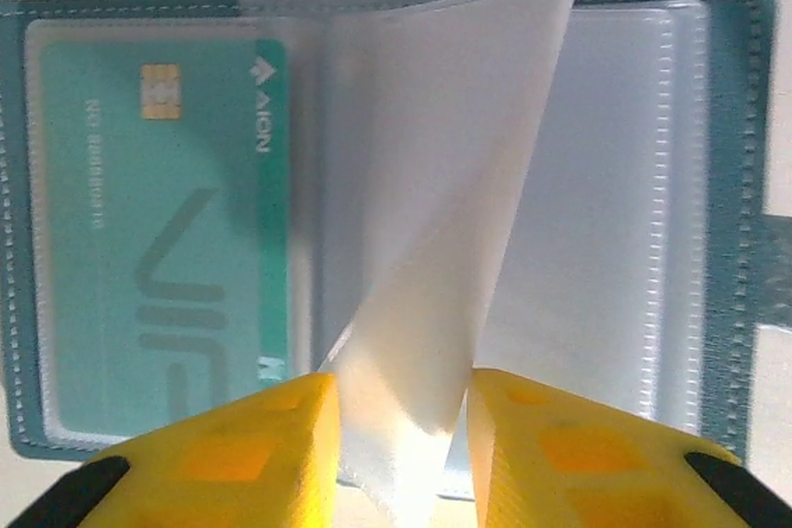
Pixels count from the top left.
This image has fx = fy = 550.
For the quickest grab of the gold chip seen at column 161, row 81, should the gripper parked at the right or left edge of the picture be used?
left
From the camera's view, which side of the gripper, left or right, is opposite the side the gold chip seen at column 161, row 81 is on?
right
